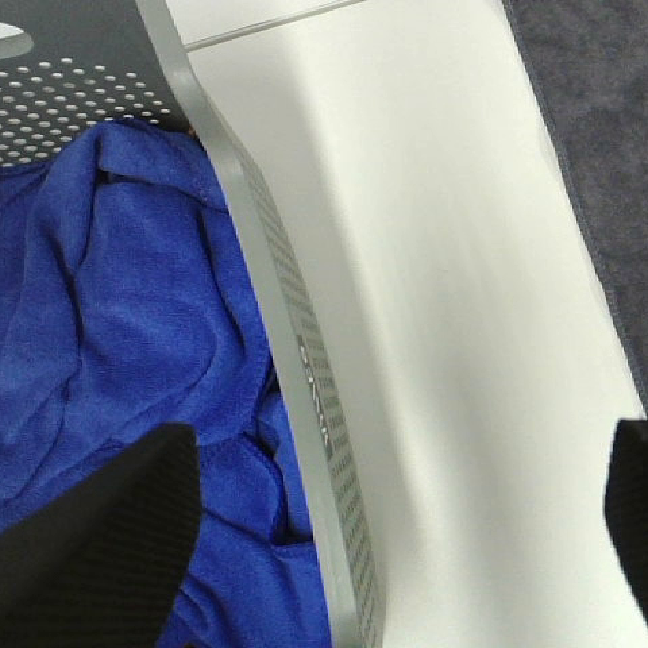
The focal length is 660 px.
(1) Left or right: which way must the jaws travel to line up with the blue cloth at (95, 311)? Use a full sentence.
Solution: The blue cloth at (95, 311) lies to the gripper's left.
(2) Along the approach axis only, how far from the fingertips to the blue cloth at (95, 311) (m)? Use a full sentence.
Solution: The fingertips would draw level with the blue cloth at (95, 311) after a forward move of 0.217 m.
